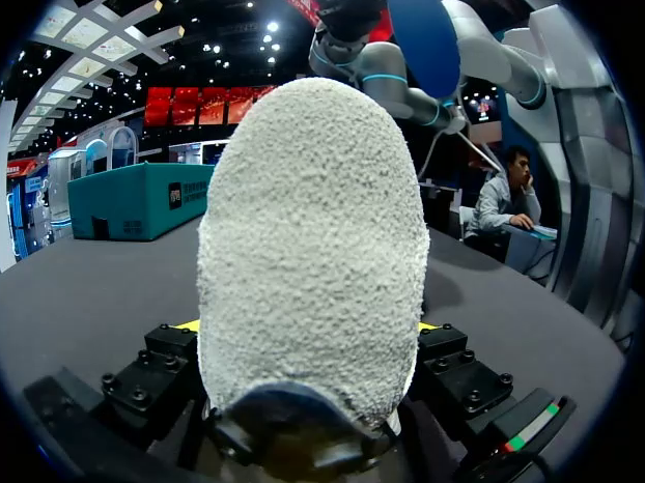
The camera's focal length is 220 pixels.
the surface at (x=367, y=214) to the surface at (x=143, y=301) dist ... 215 millimeters
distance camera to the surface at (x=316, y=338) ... 45 millimeters
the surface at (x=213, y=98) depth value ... 4176 millimeters
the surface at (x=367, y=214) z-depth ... 51 millimeters
